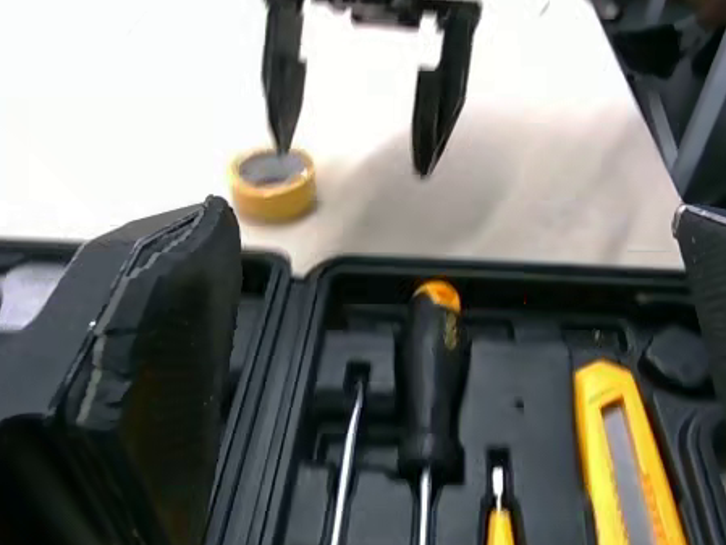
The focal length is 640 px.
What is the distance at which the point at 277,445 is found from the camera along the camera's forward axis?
0.23 metres

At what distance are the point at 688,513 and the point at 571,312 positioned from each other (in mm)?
103

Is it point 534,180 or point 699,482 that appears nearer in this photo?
point 699,482

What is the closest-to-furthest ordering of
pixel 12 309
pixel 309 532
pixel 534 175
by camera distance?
pixel 309 532
pixel 12 309
pixel 534 175

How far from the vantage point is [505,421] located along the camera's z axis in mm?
235

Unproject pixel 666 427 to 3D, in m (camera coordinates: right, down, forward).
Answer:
(0.116, 0.059, 0.231)

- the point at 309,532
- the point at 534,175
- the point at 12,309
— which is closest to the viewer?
the point at 309,532

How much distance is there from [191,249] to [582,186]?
0.34 meters

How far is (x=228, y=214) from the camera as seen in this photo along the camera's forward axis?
0.09m

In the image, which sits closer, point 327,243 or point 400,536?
point 400,536

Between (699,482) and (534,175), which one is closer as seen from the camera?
(699,482)

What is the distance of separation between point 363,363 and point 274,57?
15.3cm

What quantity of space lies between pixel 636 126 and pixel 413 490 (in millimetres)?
325

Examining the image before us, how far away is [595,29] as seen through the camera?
0.56 m

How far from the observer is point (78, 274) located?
0.227ft

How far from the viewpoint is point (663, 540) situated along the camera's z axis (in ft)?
0.63

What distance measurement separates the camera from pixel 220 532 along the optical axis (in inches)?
7.96

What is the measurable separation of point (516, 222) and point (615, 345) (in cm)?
10.0

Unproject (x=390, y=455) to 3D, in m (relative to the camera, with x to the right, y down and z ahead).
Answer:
(0.010, 0.066, 0.230)

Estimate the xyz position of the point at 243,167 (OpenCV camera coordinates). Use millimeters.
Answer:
(-67, -59, 365)

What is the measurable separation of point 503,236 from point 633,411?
0.425 ft

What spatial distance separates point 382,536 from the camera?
20.3 centimetres

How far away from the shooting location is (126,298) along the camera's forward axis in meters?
0.07
